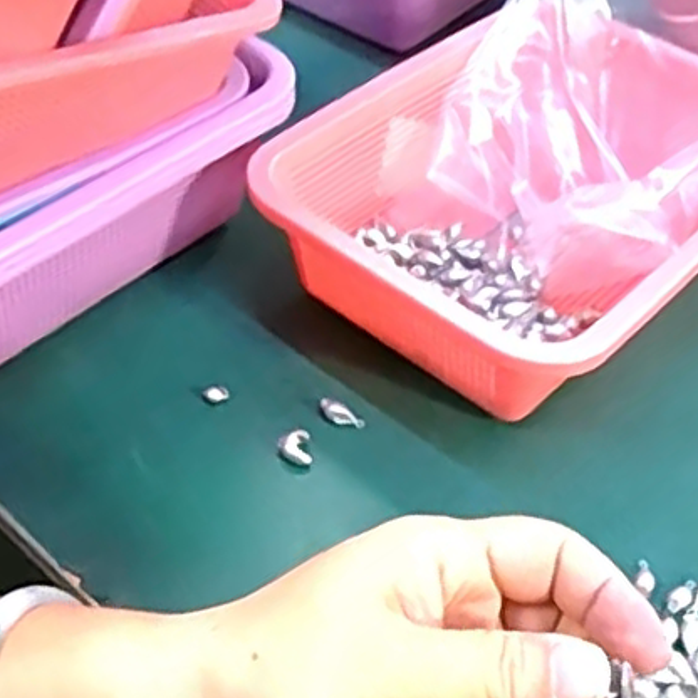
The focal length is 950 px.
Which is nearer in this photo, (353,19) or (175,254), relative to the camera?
(175,254)

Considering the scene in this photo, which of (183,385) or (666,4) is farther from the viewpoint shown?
(666,4)

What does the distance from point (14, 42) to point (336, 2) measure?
35.5cm

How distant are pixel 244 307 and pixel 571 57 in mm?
223

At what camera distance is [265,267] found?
1.729 feet

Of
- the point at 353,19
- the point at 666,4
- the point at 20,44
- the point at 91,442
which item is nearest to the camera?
the point at 20,44

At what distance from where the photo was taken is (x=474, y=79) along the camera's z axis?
54.4 cm

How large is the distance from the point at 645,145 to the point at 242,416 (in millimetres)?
257

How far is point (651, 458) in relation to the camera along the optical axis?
441mm

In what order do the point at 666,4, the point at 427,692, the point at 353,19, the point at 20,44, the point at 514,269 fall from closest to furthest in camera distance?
1. the point at 427,692
2. the point at 20,44
3. the point at 514,269
4. the point at 666,4
5. the point at 353,19

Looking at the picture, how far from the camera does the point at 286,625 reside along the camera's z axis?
0.743 ft

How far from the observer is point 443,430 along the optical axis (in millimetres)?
445

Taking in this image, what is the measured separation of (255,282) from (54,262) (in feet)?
0.44

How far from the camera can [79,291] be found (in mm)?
459

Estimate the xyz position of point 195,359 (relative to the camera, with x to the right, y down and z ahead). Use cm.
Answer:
(-7.5, 0.6, 45.9)

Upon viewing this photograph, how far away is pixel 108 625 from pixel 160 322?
0.823 ft

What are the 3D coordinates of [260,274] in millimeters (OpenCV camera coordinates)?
(-48, -40, 523)

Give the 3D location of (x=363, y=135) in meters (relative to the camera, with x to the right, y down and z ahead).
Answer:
(0.007, -0.110, 0.501)

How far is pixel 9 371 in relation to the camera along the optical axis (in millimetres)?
453

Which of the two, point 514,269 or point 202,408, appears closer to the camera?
point 202,408

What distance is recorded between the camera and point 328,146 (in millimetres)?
482

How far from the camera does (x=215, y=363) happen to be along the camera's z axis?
46.0 centimetres

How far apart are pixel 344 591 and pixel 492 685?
41mm
